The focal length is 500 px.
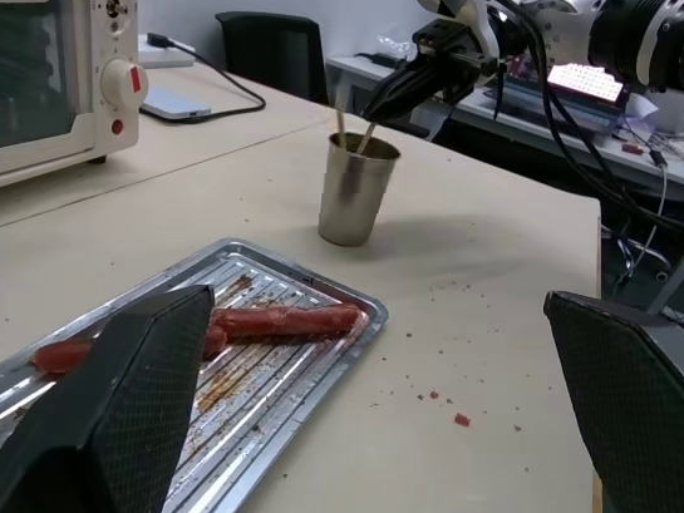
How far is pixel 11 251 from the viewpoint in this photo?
0.33 meters

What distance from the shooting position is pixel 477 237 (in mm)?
504

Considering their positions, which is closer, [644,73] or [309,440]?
[309,440]

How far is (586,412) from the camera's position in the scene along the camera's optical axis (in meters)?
0.09

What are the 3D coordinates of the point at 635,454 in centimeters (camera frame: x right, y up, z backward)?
(4.3, -2.9, -7.1)

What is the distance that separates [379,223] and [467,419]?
0.24 m

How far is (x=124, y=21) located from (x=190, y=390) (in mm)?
428

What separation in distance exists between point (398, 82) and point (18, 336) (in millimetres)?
329

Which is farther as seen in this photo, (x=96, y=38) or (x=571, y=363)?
(x=96, y=38)

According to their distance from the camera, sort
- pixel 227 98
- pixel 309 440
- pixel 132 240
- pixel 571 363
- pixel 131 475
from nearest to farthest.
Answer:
pixel 131 475 → pixel 571 363 → pixel 309 440 → pixel 132 240 → pixel 227 98

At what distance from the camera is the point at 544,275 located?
0.46 metres

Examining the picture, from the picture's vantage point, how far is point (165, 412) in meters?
0.08

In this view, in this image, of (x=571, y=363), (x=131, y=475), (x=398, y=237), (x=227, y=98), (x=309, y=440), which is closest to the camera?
(x=131, y=475)

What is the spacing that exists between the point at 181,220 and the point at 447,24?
27.1 cm

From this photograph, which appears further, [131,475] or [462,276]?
[462,276]

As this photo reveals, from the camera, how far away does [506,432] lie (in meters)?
0.28

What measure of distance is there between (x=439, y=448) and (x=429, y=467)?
0.01m

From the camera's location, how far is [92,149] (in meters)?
0.43

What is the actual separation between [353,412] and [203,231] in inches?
8.30

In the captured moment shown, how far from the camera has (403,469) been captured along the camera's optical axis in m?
0.24

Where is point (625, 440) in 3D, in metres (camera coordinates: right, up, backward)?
(0.043, -0.028, -0.074)

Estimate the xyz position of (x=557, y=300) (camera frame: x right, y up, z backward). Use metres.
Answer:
(0.043, -0.009, -0.099)

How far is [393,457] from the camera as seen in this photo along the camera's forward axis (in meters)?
0.25
